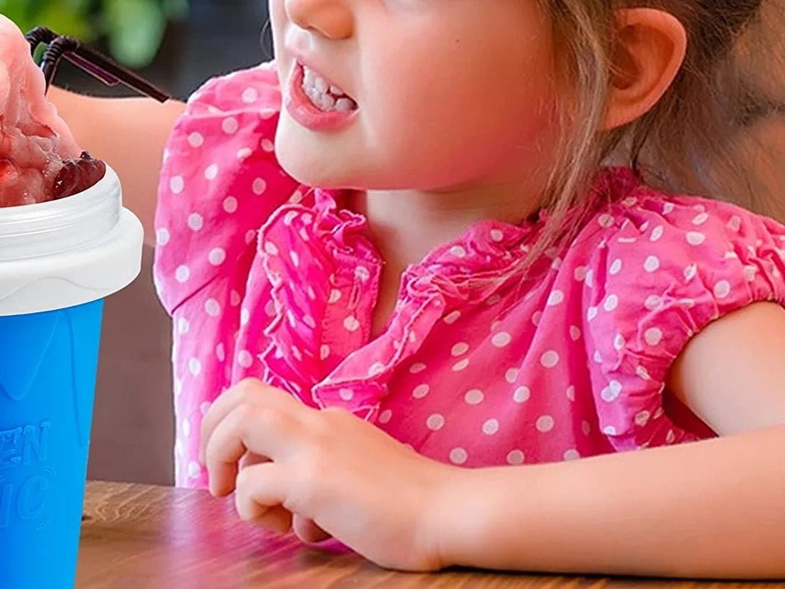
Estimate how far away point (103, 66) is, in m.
0.93
